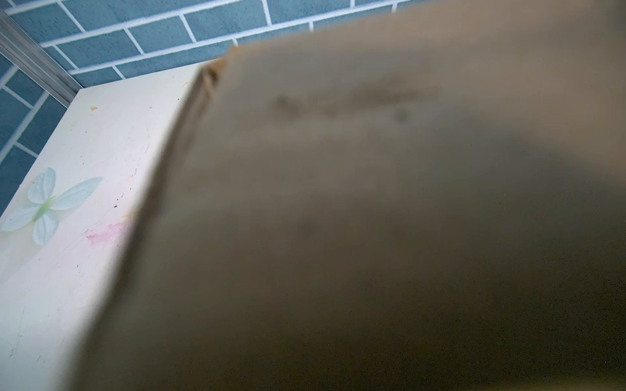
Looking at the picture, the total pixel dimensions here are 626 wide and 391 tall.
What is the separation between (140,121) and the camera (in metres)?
0.303

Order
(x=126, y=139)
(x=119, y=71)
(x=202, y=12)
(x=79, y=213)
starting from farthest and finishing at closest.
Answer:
(x=119, y=71)
(x=202, y=12)
(x=126, y=139)
(x=79, y=213)

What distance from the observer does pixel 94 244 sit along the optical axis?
0.733 feet

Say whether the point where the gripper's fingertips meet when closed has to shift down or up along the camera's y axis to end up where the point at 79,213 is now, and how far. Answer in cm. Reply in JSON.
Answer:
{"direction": "up", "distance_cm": 5.2}

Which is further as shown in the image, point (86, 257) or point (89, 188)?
point (89, 188)

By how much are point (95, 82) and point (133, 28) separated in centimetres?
14.1

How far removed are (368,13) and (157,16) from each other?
0.316m

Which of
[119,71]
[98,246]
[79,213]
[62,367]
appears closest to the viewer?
[62,367]

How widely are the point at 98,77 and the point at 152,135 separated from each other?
242 mm

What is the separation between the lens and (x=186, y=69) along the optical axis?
34.0 centimetres

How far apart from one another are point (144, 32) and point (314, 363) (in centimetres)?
48.2

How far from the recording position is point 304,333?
0.146 meters

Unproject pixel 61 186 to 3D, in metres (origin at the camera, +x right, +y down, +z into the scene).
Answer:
(-0.300, -0.033, 0.271)

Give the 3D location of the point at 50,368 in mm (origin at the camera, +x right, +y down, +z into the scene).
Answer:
(-205, 116, 176)

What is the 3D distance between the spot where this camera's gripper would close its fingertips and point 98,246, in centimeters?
24.4

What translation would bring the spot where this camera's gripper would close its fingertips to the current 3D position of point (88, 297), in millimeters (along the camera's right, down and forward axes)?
(-195, 20, 104)

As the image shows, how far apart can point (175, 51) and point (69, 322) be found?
1.261ft

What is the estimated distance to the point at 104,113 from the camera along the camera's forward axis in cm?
32.5

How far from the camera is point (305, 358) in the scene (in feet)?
0.250

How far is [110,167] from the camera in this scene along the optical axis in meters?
0.272

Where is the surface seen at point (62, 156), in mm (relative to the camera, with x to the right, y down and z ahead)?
(-327, -73, 297)

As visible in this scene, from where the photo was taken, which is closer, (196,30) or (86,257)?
(86,257)

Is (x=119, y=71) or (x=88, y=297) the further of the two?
(x=119, y=71)

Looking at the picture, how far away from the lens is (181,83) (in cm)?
32.6

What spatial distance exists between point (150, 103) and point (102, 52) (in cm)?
15.4

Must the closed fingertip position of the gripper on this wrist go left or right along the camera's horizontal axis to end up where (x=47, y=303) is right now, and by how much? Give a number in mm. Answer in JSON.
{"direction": "left", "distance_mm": 238}

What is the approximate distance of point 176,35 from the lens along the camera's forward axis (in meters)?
0.347
